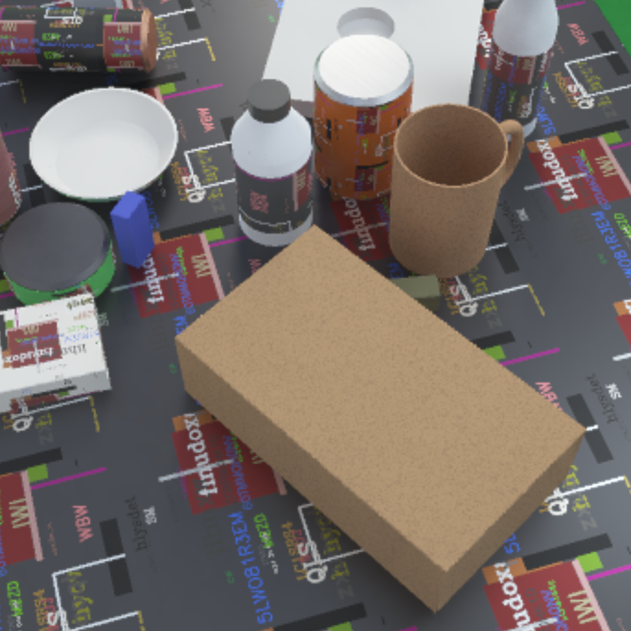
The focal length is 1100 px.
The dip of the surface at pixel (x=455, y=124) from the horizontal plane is 90 degrees.
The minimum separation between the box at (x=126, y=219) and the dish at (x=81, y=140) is 0.028m.
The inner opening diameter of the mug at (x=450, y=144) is 0.076m.
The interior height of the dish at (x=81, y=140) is 0.020m.
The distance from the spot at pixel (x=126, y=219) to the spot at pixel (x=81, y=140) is 0.151m.
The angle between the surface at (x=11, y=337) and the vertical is 90 degrees.
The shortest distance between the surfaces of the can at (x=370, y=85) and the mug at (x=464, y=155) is 0.018m.
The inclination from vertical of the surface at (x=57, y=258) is 90 degrees.
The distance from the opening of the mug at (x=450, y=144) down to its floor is 0.100m.
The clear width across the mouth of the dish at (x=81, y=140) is 0.116m.
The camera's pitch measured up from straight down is 35 degrees.
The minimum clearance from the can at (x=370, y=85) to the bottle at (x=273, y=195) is 0.018m.
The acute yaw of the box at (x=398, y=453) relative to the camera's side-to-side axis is 44 degrees.
